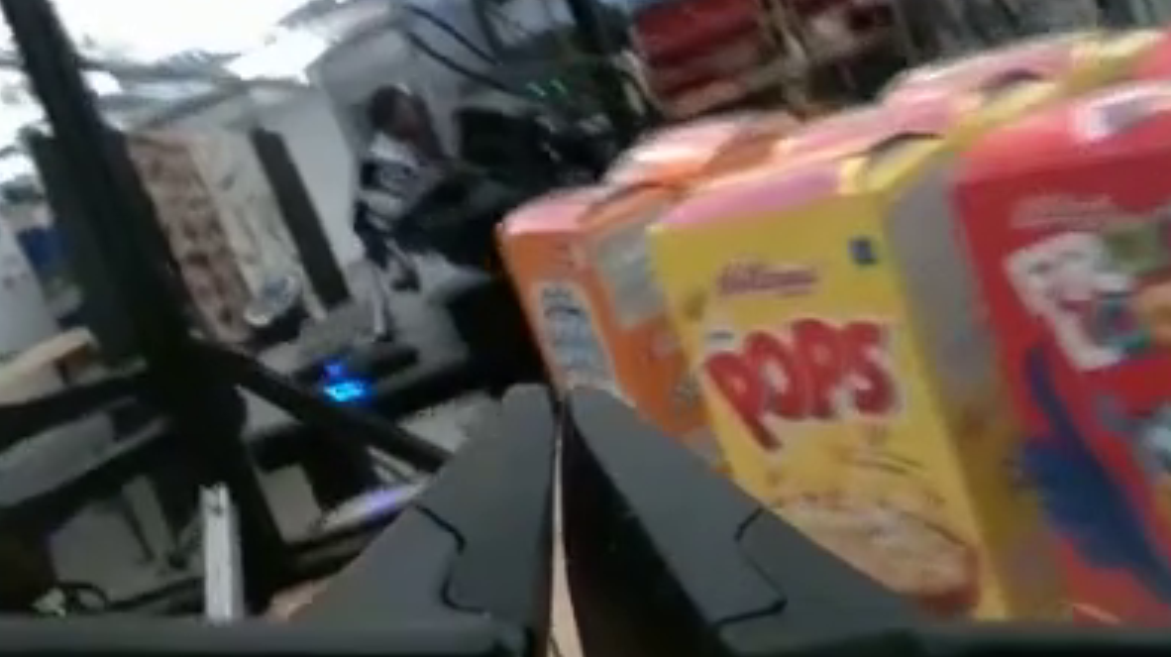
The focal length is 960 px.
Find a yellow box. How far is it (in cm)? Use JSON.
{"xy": [806, 257], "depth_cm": 24.7}
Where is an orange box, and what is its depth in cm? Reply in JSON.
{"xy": [578, 257], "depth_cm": 35.2}
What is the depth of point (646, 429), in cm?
9.1
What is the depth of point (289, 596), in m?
0.860
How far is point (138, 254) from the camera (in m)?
0.808
